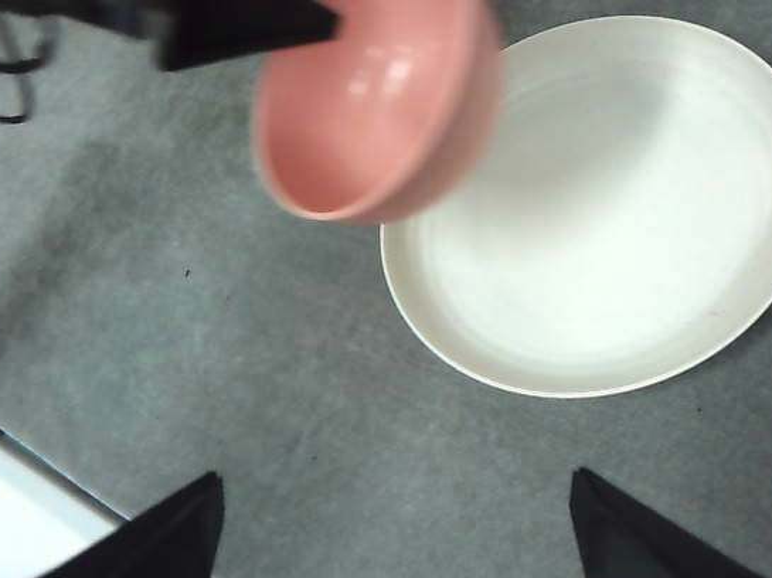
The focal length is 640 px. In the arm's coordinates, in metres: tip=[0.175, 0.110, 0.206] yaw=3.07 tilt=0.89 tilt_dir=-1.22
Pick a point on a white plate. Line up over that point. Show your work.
White plate: pixel (612, 214)
Going straight down, the gripper lands at: (587, 568)
Gap right in the picture ≈ 0.032 m
Gap up in the picture ≈ 0.167 m
Picture right, in the arm's axes = (cos(yaw), sin(yaw)) = (cos(3.07), sin(3.07)) = (-0.997, 0.072)
Picture up, in the arm's axes = (-sin(yaw), cos(yaw)) = (-0.072, -0.997)
Move = gap right × picture right + gap up × picture up = 0.032 × (-0.997, 0.072) + 0.167 × (-0.072, -0.997) = (-0.044, -0.164) m
Target = tip + move = (0.175, 0.110) + (-0.044, -0.164) = (0.131, -0.054) m
Distance to move = √((-0.044)² + (-0.164)²) = 0.170 m
Lined up already (within 0.02 m)? 0.170 ≥ 0.02, so no
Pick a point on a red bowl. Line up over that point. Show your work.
Red bowl: pixel (376, 105)
Going straight down, the gripper lands at: (587, 568)
Gap right in the picture ≈ -0.063 m
Gap up in the picture ≈ 0.210 m
Picture right, in the arm's axes = (cos(yaw), sin(yaw)) = (cos(3.07), sin(3.07)) = (-0.997, 0.072)
Picture up, in the arm's axes = (-sin(yaw), cos(yaw)) = (-0.072, -0.997)
Move = gap right × picture right + gap up × picture up = -0.063 × (-0.997, 0.072) + 0.210 × (-0.072, -0.997) = (0.048, -0.214) m
Target = tip + move = (0.175, 0.110) + (0.048, -0.214) = (0.223, -0.104) m
Distance to move = √(0.048² + (-0.214)²) = 0.219 m
Lined up already (within 0.02 m)? 0.219 ≥ 0.02, so no
